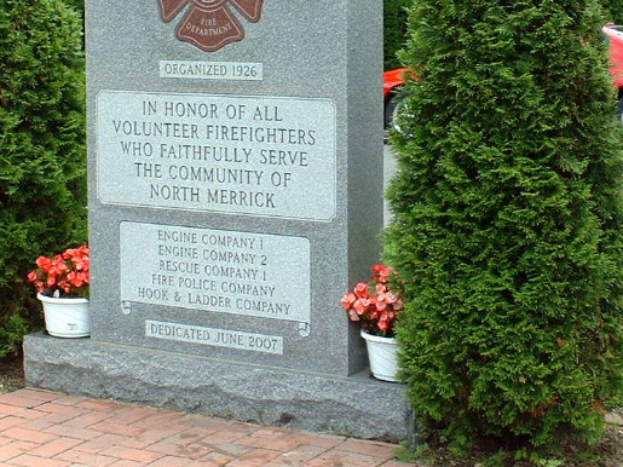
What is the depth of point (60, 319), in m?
5.84
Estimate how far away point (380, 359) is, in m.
4.97
